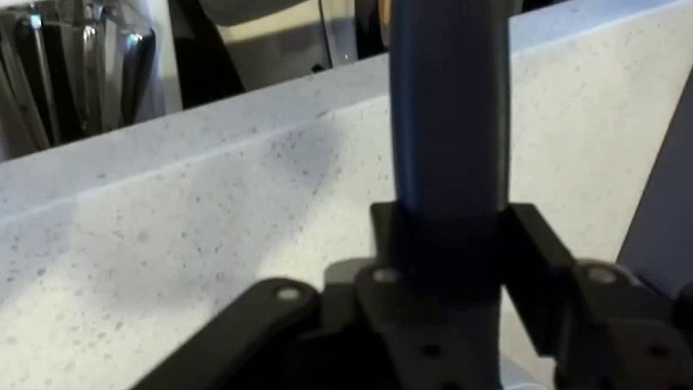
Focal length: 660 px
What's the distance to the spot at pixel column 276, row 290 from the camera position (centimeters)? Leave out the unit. 11.9
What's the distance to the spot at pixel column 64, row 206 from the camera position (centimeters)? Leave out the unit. 25.0
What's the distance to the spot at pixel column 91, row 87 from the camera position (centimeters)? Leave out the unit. 35.3
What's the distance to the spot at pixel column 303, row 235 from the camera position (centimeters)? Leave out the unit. 33.6
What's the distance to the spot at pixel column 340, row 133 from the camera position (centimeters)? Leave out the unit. 31.4
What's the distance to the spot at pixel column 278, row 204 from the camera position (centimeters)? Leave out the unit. 31.5
